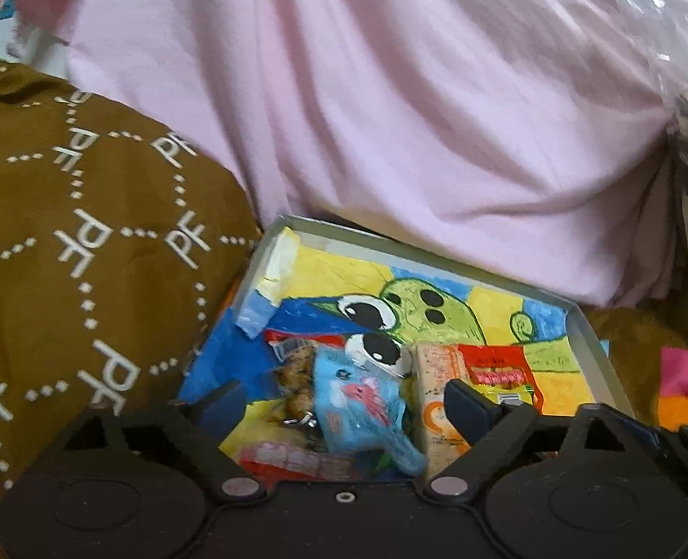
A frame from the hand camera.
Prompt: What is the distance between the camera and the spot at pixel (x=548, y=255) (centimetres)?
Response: 37 centimetres.

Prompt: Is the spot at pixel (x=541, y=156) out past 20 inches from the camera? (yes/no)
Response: No.

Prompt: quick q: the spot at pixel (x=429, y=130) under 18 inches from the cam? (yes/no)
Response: Yes.

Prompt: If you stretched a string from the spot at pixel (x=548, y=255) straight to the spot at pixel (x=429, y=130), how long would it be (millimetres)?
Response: 200 millimetres.

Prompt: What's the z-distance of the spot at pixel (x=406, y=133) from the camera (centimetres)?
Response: 32 centimetres.

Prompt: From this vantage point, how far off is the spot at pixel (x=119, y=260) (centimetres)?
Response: 16 centimetres.

